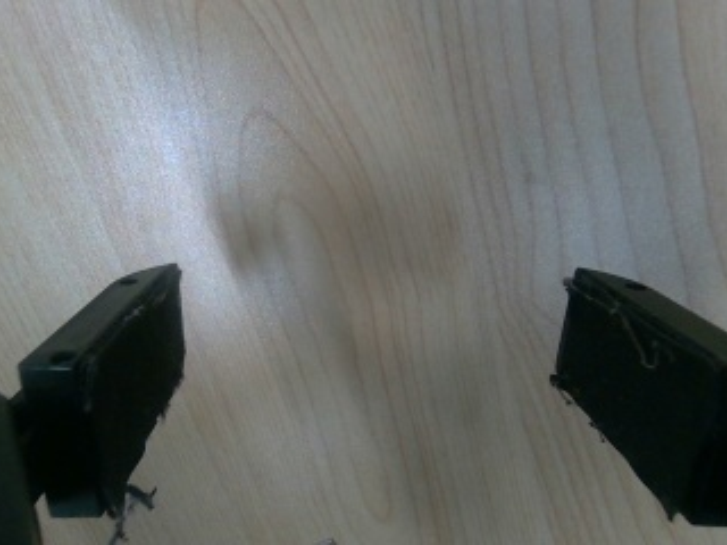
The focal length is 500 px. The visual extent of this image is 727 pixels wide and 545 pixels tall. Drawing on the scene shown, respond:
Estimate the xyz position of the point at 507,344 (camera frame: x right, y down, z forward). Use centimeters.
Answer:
(4.0, 2.0, 14.2)

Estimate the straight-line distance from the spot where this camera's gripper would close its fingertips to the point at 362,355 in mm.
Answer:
32

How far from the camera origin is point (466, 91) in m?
0.122

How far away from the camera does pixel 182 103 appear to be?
0.386ft

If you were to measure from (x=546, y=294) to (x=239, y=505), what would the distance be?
0.367 feet

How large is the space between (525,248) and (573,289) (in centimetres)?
3.8

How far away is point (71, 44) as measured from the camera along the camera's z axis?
11.2cm

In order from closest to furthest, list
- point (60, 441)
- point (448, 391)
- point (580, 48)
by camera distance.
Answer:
point (60, 441), point (580, 48), point (448, 391)

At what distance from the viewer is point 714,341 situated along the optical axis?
0.237 ft

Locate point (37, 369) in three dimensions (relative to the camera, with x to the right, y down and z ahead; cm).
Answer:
(-4.1, 1.2, 5.8)

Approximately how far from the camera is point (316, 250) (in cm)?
13.1

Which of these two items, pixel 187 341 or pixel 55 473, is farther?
pixel 187 341

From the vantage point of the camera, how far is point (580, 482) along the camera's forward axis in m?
0.157

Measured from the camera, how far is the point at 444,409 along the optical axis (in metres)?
0.147

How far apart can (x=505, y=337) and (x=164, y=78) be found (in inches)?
4.41

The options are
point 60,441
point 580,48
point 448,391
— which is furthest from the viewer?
point 448,391

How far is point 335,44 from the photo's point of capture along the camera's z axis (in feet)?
0.382

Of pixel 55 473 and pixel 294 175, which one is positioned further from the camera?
pixel 294 175

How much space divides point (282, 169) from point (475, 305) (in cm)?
6.3

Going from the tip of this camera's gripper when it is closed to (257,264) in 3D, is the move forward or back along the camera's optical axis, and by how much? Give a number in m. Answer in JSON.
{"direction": "forward", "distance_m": 0.018}

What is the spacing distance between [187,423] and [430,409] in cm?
7.2

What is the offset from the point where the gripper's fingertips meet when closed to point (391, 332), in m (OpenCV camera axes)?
(0.008, 0.010, 0.026)

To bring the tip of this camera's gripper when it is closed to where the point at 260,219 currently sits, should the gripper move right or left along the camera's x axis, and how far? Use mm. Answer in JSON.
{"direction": "left", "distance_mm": 26}

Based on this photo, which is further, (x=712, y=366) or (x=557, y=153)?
(x=557, y=153)

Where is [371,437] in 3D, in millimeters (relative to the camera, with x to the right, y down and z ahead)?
(2, 49, 148)

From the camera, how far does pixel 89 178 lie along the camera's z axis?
12.1 centimetres

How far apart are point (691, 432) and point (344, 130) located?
9.1 cm
